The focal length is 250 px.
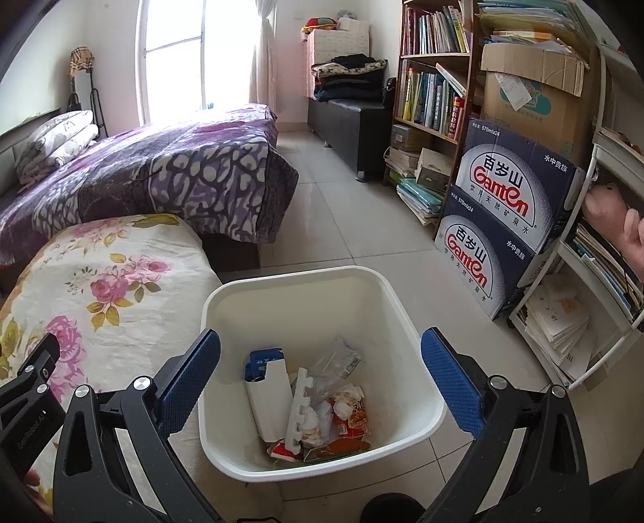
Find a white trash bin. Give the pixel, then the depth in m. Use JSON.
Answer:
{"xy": [305, 277], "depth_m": 0.311}

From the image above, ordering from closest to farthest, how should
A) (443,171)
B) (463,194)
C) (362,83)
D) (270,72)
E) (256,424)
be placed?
(256,424)
(463,194)
(443,171)
(362,83)
(270,72)

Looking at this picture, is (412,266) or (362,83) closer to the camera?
(412,266)

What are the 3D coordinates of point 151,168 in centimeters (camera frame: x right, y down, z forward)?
(-39.8, -22.1, 44.9)

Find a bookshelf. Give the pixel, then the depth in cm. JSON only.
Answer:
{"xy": [435, 81], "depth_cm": 69.5}

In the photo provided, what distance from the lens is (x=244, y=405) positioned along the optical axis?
31.8 centimetres

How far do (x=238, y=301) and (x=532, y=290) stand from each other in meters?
0.67

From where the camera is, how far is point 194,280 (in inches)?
11.70

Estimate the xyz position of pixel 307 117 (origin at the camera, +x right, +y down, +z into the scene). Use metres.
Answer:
(-0.146, -1.477, 2.212)

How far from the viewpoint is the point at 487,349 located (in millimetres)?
510

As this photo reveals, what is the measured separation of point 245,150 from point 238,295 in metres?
0.36

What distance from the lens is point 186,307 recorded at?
26.3 cm

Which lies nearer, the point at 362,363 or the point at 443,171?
the point at 362,363

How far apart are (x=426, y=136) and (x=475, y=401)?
1.15 metres

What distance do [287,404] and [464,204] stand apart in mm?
697

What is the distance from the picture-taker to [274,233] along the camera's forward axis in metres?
0.60

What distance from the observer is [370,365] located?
1.175 feet

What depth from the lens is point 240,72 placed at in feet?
5.92

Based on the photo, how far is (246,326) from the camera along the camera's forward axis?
0.33 metres
